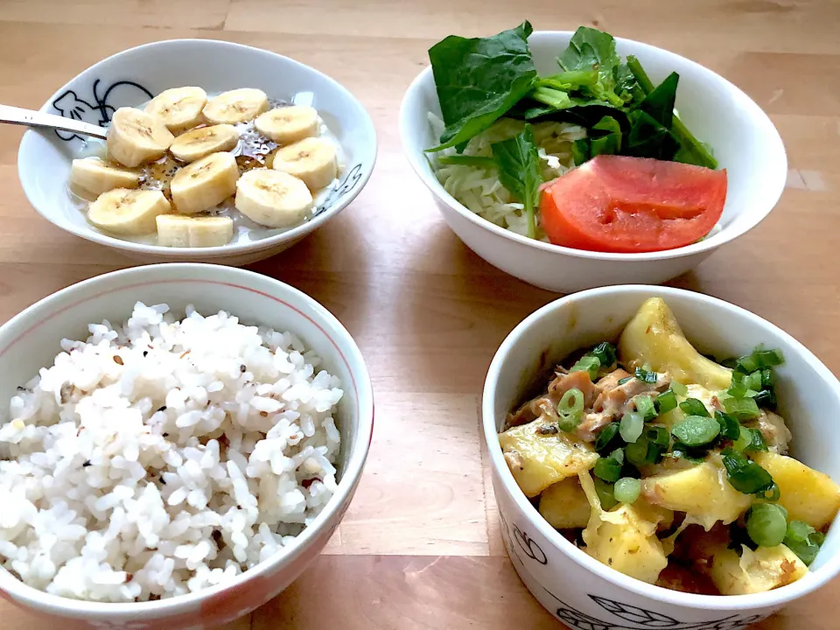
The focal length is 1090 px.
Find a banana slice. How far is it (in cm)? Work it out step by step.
Pixel: (128, 211)
Endpoints: (87, 214), (171, 206)
Apparent span = √((171 − 87)² + (214 − 206)²) = 84 px
Actual span ≈ 3.2 cm
Distance = focal length × actual span / apparent span = 1090 × 3.2 / 84 = 41.5 cm
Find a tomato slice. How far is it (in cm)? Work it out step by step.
Pixel: (633, 204)
Endpoints: (540, 211), (725, 199)
Apparent span = √((725 − 540)² + (211 − 199)²) = 185 px
Actual span ≈ 6.8 cm
Distance = focal length × actual span / apparent span = 1090 × 6.8 / 185 = 40.1 cm
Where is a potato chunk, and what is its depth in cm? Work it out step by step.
Pixel: (668, 348)
Endpoints: (630, 322), (726, 388)
Apparent span = √((726 − 630)² + (388 − 322)²) = 116 px
Actual span ≈ 3.7 cm
Distance = focal length × actual span / apparent span = 1090 × 3.7 / 116 = 34.8 cm
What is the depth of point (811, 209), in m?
0.463
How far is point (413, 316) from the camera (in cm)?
41.5
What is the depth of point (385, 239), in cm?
44.3
